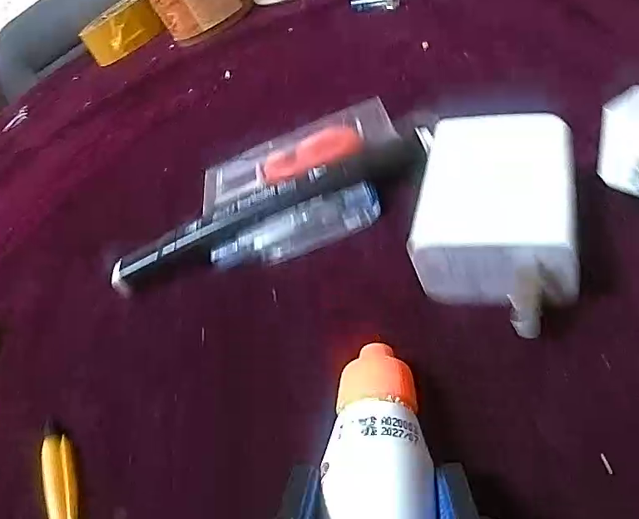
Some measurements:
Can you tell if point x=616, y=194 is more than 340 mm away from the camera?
No.

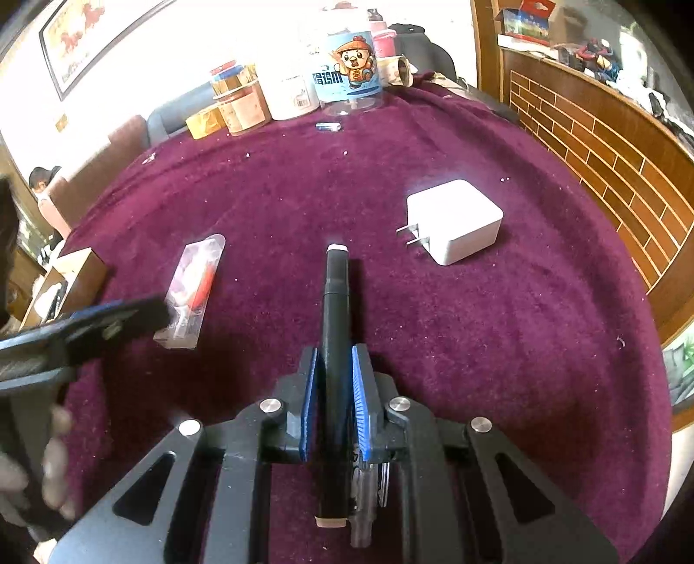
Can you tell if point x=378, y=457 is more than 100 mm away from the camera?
No.

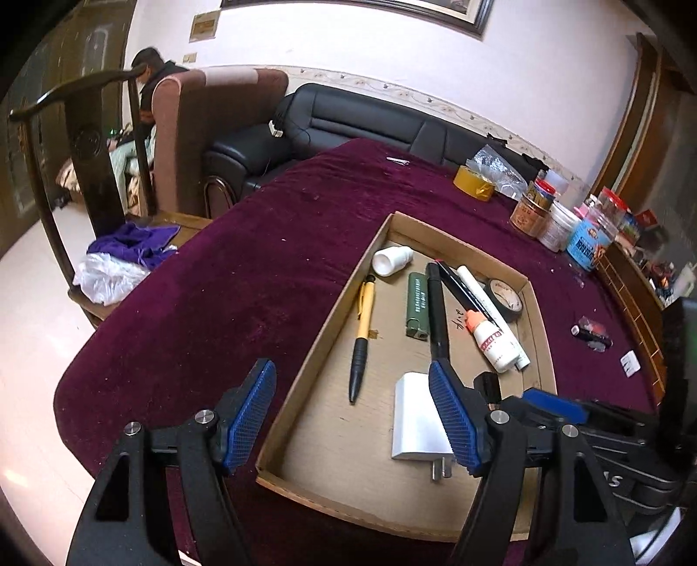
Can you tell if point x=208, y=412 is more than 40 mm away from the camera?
Yes.

